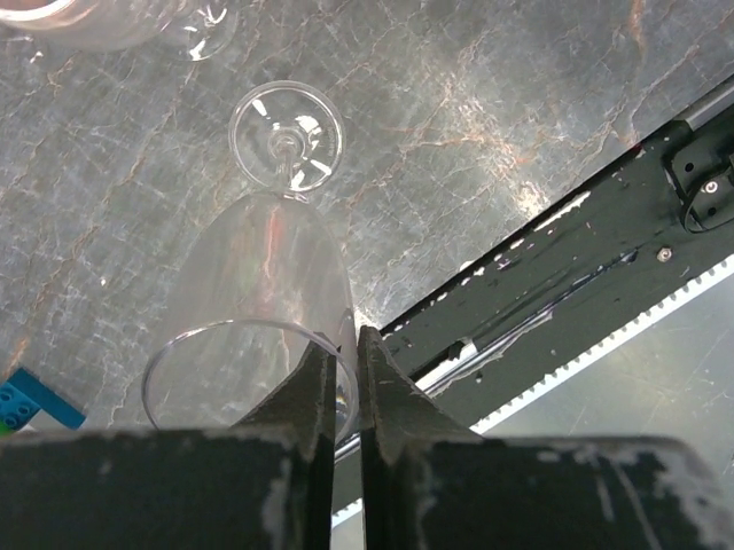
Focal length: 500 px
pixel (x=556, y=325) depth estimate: 0.386 m
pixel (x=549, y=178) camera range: 0.347 m
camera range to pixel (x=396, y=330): 0.382 m
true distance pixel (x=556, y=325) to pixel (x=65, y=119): 0.376 m
